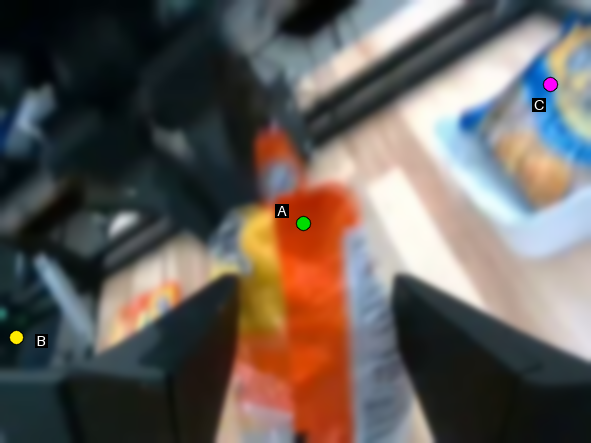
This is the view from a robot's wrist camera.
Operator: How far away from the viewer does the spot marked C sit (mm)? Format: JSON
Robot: {"value_mm": 318}
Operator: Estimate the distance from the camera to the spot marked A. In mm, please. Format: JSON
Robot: {"value_mm": 103}
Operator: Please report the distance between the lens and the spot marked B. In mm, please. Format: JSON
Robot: {"value_mm": 709}
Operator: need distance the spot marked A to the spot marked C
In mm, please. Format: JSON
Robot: {"value_mm": 312}
